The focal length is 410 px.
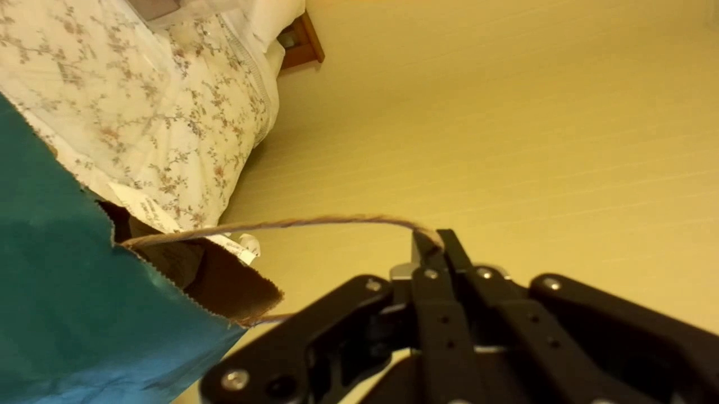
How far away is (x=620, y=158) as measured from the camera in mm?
1052

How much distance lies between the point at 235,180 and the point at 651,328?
1116 millimetres

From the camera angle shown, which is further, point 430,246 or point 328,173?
point 328,173

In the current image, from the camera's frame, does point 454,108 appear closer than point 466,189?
No

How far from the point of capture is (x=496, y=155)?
1228 mm

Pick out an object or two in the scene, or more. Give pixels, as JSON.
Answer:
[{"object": "bag", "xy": [72, 270]}]

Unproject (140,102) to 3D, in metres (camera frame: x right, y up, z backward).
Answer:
(-0.478, 0.219, -0.885)

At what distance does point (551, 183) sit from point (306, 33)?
3.594 feet

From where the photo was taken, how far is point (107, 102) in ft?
2.657

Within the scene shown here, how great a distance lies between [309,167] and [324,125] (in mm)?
317

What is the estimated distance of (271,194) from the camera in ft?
4.752

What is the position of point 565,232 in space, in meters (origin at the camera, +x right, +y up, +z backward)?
(0.458, -0.062, -0.929)

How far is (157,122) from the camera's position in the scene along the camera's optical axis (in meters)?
0.914

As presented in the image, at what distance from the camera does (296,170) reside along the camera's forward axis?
152.5 cm

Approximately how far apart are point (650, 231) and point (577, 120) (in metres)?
0.481

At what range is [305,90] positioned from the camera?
179.1cm

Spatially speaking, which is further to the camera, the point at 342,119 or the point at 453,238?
the point at 342,119

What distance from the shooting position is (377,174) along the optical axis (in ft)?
4.409
